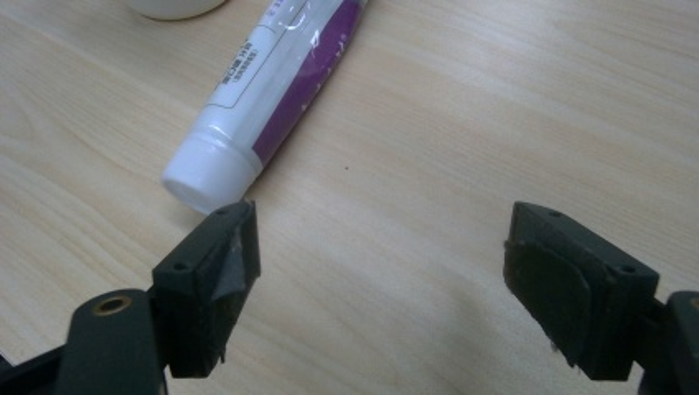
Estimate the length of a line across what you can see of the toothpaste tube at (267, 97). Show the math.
Physical span ≈ 3.2 cm
Edge pixels: (227, 70), (299, 118)
Span in pixels = sqrt((299 - 227)^2 + (118 - 70)^2) = 87 px
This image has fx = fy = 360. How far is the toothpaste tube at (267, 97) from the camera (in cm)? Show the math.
Depth = focal length * physical span / span in pixels = 360 * 3.2 / 87 = 13.2 cm
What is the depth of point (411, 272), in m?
0.130
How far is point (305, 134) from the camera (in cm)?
16.0
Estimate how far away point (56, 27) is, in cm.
20.1
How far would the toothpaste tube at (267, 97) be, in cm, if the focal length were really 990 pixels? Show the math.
Depth = focal length * physical span / span in pixels = 990 * 3.2 / 87 = 36.4 cm
